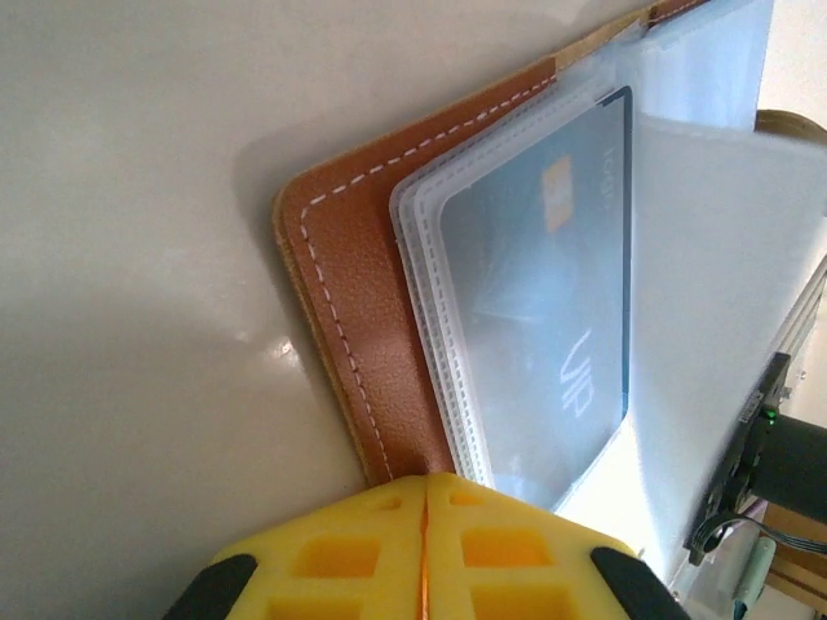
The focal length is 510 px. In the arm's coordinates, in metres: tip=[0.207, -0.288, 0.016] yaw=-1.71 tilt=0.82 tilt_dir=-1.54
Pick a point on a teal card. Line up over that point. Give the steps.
Teal card: pixel (543, 297)
Going straight down, the gripper lands at: (415, 493)
Offset right in the image: about 0.033 m
Offset up in the image: about 0.031 m
Image right, in the arm's axes = (cos(yaw), sin(yaw)) = (cos(-1.71), sin(-1.71)) = (-0.139, -0.990)
Image up, in the arm's axes = (-sin(yaw), cos(yaw)) = (0.990, -0.139)
Move = offset right * image right + offset up * image up = 0.033 * (-0.139, -0.990) + 0.031 * (0.990, -0.139) = (0.026, -0.037) m
Goal = tip + move = (0.207, -0.288) + (0.026, -0.037) = (0.233, -0.325) m
Length of the move = sqrt(0.026^2 + (-0.037)^2) = 0.045 m
Lined up before moving (within 0.02 m)? 0.045 >= 0.02, so no
